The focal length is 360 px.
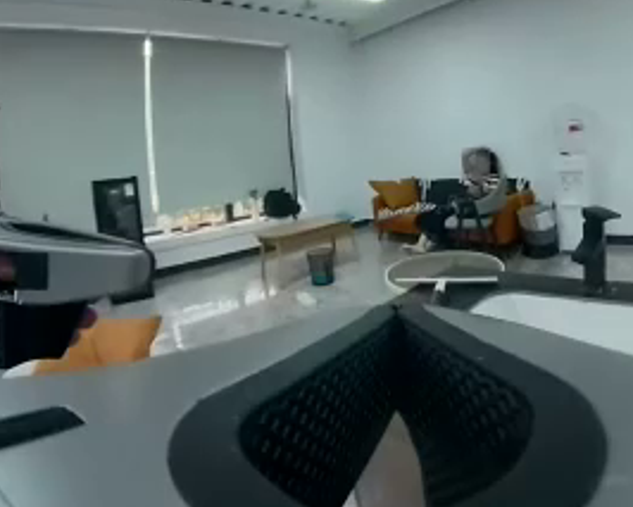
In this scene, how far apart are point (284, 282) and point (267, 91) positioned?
2251 millimetres

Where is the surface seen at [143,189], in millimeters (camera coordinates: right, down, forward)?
(-1783, -572, 3670)

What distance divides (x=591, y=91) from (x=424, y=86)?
1.891 metres

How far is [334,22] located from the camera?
4020mm

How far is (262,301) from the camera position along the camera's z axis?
290.0cm

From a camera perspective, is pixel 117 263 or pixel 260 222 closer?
pixel 117 263

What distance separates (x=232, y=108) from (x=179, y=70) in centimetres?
70.6

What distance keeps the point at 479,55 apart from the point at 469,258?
2363 mm

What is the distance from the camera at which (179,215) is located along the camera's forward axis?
12.809 ft

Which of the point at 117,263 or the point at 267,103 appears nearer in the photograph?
the point at 117,263

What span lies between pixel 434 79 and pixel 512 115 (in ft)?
3.482

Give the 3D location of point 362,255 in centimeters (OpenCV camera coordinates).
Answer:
(44.8, 3.1, 361.0)

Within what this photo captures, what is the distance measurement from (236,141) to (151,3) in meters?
1.732

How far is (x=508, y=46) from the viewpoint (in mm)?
2689

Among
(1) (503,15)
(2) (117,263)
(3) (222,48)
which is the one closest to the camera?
(2) (117,263)

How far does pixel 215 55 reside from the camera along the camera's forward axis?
3619mm

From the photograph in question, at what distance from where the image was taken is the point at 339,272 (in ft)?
10.749

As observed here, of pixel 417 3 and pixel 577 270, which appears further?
pixel 417 3

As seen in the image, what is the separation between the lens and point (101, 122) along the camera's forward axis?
10.849ft

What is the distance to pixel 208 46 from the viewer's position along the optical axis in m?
3.545

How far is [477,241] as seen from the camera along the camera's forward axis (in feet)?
10.018

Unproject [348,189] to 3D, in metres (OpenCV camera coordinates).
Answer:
(0.405, -0.821, 4.681)

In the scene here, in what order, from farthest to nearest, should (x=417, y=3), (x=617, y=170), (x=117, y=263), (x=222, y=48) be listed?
(x=222, y=48) > (x=417, y=3) > (x=617, y=170) > (x=117, y=263)
